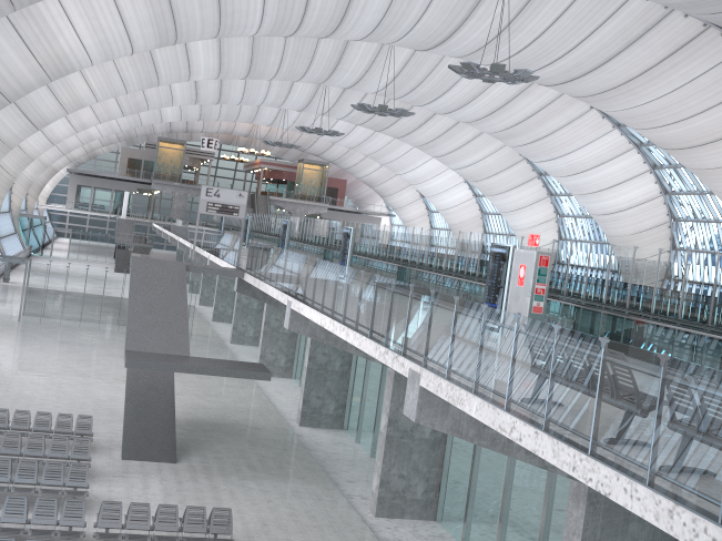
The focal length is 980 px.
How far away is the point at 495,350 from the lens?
1112cm

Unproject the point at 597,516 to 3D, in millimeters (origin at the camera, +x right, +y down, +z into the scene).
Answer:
(3416, 3547, 14359)

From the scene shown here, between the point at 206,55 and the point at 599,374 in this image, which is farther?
the point at 206,55

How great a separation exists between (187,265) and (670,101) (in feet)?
101

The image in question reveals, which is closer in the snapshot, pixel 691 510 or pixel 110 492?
pixel 691 510

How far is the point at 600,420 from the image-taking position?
342 inches

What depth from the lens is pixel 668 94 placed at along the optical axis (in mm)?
50501

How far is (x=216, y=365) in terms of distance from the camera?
25.0 m

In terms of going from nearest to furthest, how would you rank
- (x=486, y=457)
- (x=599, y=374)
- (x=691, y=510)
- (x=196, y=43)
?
1. (x=691, y=510)
2. (x=599, y=374)
3. (x=486, y=457)
4. (x=196, y=43)

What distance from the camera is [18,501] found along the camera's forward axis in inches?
748

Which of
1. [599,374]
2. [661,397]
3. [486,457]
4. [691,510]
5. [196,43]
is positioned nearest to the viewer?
[691,510]

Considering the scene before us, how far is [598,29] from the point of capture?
46699mm

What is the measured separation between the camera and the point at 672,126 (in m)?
53.1

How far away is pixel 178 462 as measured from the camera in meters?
26.4

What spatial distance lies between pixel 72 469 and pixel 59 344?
23697 mm

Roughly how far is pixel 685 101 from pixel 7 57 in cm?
3317

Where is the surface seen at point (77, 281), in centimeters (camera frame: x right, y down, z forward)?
(-1452, 53, 5042)

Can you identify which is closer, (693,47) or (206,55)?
(693,47)

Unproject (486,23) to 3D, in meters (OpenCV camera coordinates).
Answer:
(6.07, -11.95, 47.16)

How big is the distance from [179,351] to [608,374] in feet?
61.4

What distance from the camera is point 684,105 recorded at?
2003 inches

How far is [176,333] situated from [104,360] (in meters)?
15.6

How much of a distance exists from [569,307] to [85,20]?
30146 millimetres
